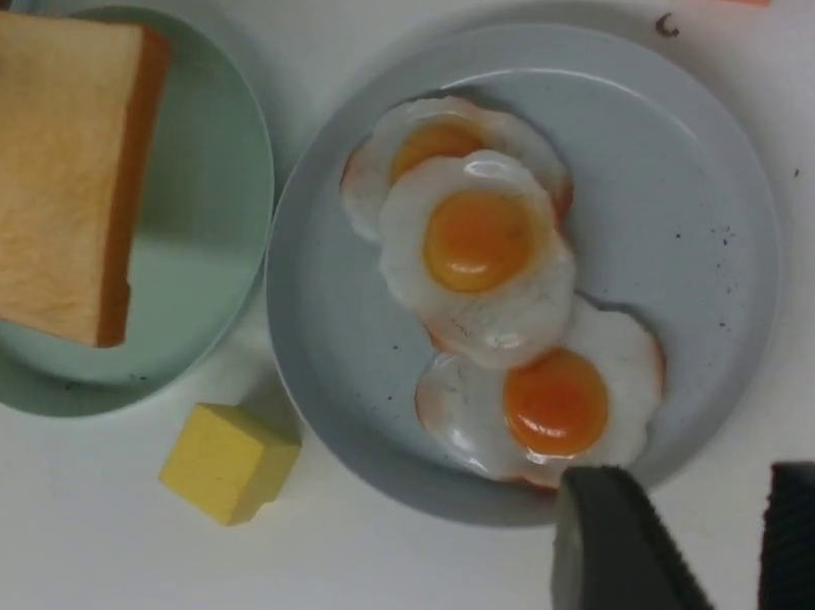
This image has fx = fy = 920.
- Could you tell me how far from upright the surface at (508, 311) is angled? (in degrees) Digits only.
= 89
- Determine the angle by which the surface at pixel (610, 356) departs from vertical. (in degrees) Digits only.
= 86
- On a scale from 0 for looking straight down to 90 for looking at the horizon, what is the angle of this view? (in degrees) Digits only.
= 19
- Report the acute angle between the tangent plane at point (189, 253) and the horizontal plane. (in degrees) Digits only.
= 1
